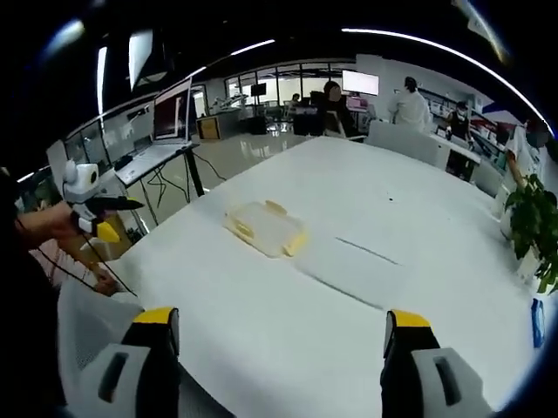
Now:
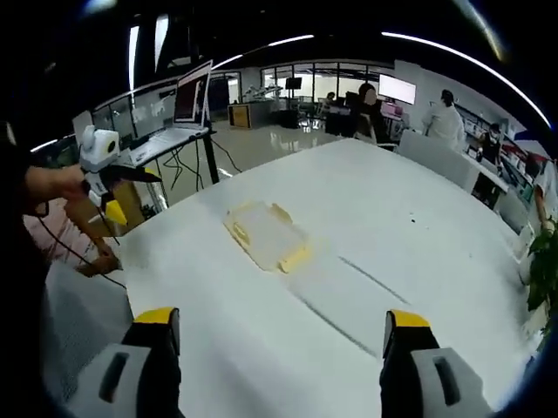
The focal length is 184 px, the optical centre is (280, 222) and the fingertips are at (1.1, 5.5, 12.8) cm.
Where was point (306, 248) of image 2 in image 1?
[303, 234]
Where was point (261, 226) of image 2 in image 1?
[259, 222]
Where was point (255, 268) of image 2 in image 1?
[261, 257]
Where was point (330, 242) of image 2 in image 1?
[323, 226]
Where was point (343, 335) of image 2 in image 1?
[350, 297]
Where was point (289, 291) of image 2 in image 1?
[298, 271]
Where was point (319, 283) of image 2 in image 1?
[322, 260]
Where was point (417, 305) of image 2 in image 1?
[410, 266]
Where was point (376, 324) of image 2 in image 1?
[377, 285]
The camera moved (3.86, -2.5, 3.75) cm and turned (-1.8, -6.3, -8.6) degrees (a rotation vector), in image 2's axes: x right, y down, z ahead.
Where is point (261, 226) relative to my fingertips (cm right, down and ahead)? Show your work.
In image 1: (259, 222)
Lens distortion: small
Corrected for the turn = (259, 222) rotated by (1.8, 6.3, 8.6) degrees = (280, 215)
Shift in x = 280 - 261 = 19 px
Pixels from centre = 280 - 280 = 0 px
Depth = (focal length * move right - pixels from centre * move ahead) / shift = (184 * 3.86 - 0 * 3.75) / 19 = (710.24 - 0) / 19 = 710.24 / 19 = 37.4 cm
Right of the camera = (x - centre x) * depth / focal length = (261 - 280) * 37.4 / 184 = -3.9 cm
Down from the camera = (y - centre y) * depth / focal length = (226 - 222) * 37.4 / 184 = 0.8 cm
From the fingertips = (right, down, depth) - fingertips = (-3.9, 0.8, 37.4) - (1.1, 5.5, 12.8) = (-5.0, -4.7, 24.6) cm
Between the fingers? no
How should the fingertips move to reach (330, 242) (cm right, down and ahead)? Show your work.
In image 1: (323, 226)
Lens distortion: small
Corrected for the turn = (323, 226) rotated by (1.8, 6.3, 8.6) degrees = (344, 228)
Shift in x = 344 - 330 = 14 px
Pixels from centre = 344 - 280 = 64 px
Depth = (focal length * move right - pixels from centre * move ahead) / shift = (184 * 3.86 - 64 * 3.75) / 14 = (710.24 - 240) / 14 = 470.24 / 14 = 33.6 cm
Right of the camera ≈ 9.6 cm
Down from the camera ≈ 3.8 cm
From the fingertips = (right, down, depth) - fingertips = (9.6, 3.8, 33.6) - (1.1, 5.5, 12.8) = (8.5, -1.7, 20.8) cm
Between the fingers? no
